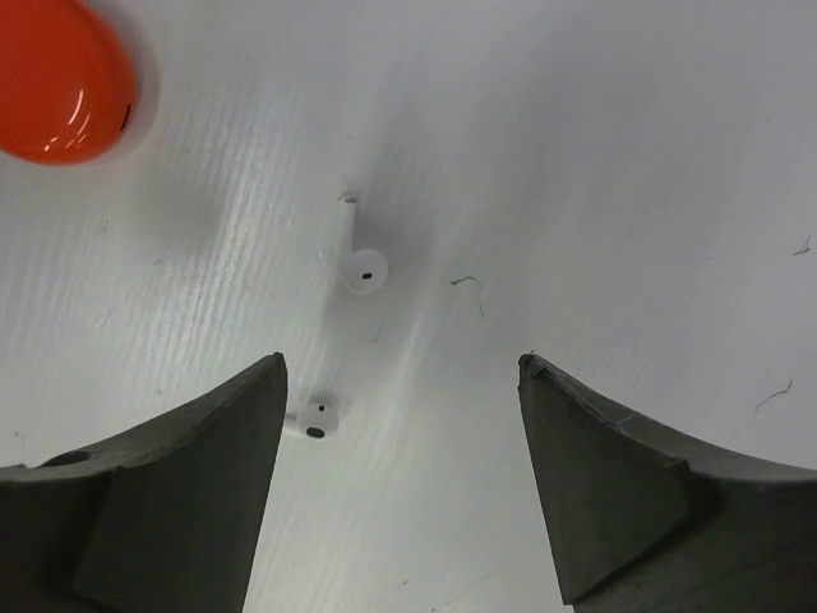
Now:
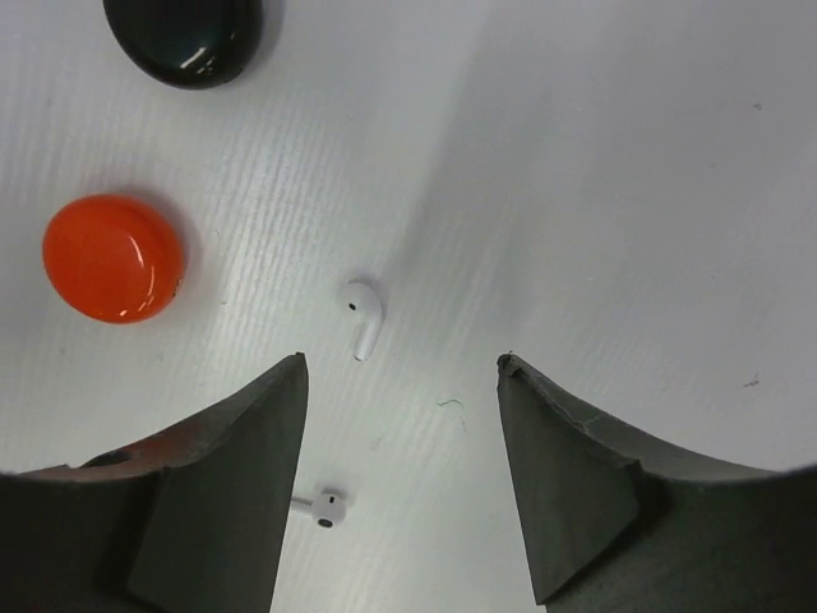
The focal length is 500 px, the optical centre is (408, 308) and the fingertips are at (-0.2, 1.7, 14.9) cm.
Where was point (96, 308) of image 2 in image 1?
[6, 132]
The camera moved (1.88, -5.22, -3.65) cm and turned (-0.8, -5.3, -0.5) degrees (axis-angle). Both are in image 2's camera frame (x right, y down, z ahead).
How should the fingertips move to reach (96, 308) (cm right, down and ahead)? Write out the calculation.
In image 1: (6, 132)
Lens distortion: small
With the camera's turn undone = (6, 132) rotated by (0.8, 5.3, 0.5) degrees = (77, 133)
Shift in y = 133 - 308 = -175 px
Pixels from centre = 133 - 308 = -175 px
Depth = (focal length * move down - pixels from centre * move ahead) / shift = (500 * (-5.22) - (-175) * (-3.65)) / (-175) = (-2610 - 638.75) / (-175) = -3248.75 / (-175) = 18.6 cm
Right of the camera = (x - centre x) * depth / focal length = (96 - 408) * 18.6 / 500 = -11.6 cm
Down from the camera = (y - centre y) * depth / focal length = (308 - 308) * 18.6 / 500 = 0.0 cm
Offset = (right, down, depth) - fingertips = (-11.6, 0.0, 18.6) - (-0.2, 1.7, 14.9) = (-11.4, -1.7, 3.7) cm
Would closing now pinch that exact spot? no
